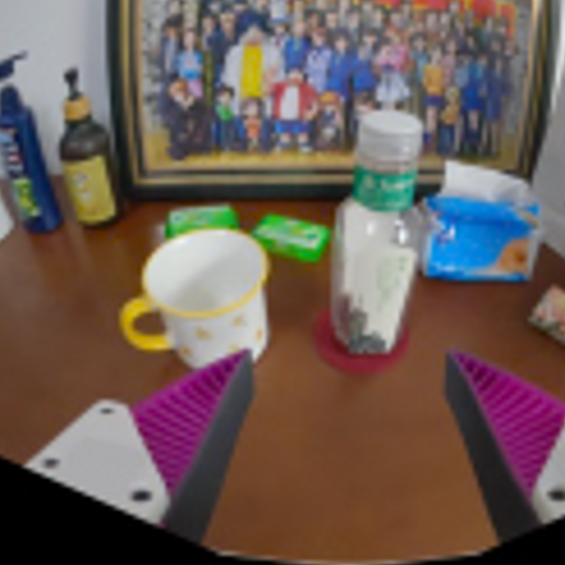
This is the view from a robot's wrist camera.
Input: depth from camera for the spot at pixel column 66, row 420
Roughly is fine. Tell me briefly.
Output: Close to 12 inches.
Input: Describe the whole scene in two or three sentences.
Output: A gripper with purple ribbed fingers reaches over a brown tabletop holding a white mug with a yellow rim and handle, and a clear bottle standing on a round red coaster. Behind them are two small green packages, a blue pack of tissues and two pump bottles. A large framed picture of a crowd of cartoon characters stands at the back.
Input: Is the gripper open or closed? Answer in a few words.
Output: It is open.
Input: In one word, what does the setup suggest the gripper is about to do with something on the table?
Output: Grasping
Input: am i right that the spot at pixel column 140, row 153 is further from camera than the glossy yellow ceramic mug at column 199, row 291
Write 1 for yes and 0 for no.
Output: 1
